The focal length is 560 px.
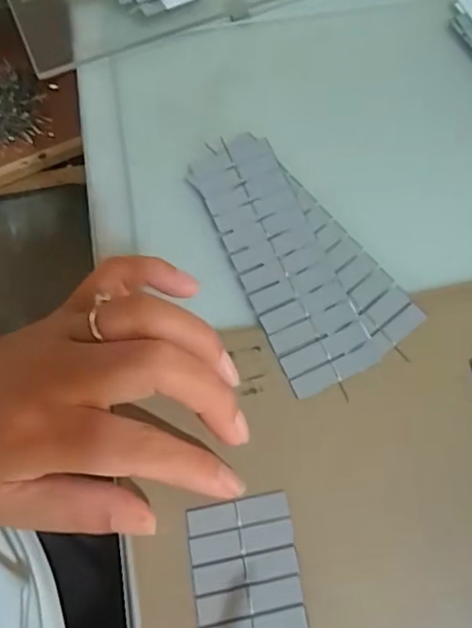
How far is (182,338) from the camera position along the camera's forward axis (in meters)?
0.208

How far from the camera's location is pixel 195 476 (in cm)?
20.7

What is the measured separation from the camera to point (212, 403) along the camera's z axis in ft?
0.677

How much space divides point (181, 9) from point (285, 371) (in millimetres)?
198

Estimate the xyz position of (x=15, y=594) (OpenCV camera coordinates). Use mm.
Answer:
(-124, 162, 329)

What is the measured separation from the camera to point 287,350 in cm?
24.1

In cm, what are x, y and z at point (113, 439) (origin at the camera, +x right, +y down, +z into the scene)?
(-4.2, 4.5, 20.1)

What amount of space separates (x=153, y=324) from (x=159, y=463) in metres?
0.050

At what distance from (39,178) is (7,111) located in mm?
124

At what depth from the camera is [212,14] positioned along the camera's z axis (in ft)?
1.014

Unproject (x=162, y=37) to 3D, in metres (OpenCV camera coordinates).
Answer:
(-0.035, -0.140, 0.302)

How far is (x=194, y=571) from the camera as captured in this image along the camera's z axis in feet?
0.693

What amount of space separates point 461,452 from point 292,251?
114 mm

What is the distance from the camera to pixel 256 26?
314 mm

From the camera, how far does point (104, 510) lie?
0.678ft

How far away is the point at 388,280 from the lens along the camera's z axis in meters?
0.249

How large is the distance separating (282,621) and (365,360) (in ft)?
0.352
